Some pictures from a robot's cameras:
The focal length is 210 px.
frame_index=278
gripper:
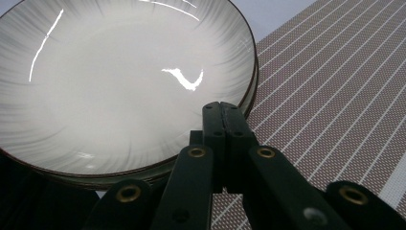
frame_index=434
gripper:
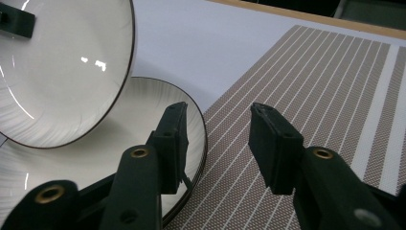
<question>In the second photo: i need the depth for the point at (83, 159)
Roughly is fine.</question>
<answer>21 cm</answer>
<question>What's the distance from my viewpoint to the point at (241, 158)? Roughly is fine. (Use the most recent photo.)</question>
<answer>20 cm</answer>
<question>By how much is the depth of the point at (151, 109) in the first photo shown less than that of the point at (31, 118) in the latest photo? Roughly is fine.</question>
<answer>3 cm</answer>
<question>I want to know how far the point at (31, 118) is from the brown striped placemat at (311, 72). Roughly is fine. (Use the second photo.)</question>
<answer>33 cm</answer>
